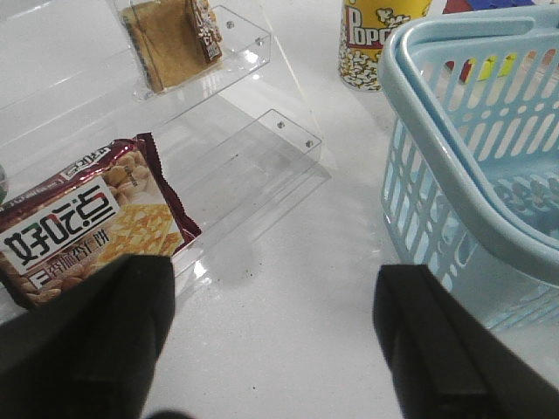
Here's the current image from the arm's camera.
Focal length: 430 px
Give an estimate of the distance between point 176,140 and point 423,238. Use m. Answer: 0.308 metres.
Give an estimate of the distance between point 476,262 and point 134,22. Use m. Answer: 0.316 metres.
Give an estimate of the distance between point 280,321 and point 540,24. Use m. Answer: 0.331 metres.
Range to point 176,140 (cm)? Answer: 51.6 centimetres.
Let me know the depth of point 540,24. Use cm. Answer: 35.5 centimetres.
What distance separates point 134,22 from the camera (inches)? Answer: 13.9 inches.
